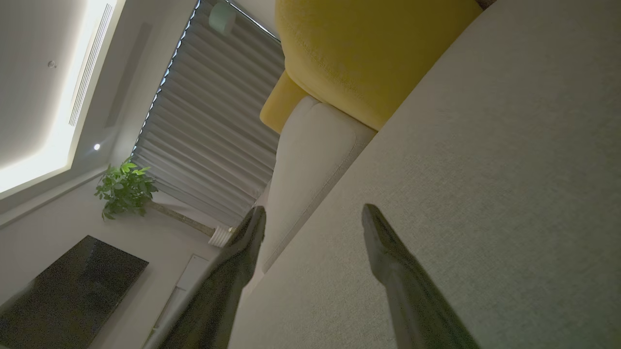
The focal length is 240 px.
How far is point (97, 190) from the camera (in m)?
3.11
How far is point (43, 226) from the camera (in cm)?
247.1
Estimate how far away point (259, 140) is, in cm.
388.4
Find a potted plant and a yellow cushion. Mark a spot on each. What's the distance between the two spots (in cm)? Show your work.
Potted plant: at (126, 187), depth ~ 314.8 cm
Yellow cushion: at (365, 45), depth ~ 47.0 cm
Difference across the image ~ 258.8 cm
Depth difference = 314.8 - 47.0 = 267.8 cm
Distance = sqrt(difference across the image**2 + depth difference**2) = sqrt(258.8**2 + 267.8**2) = 372.4 cm
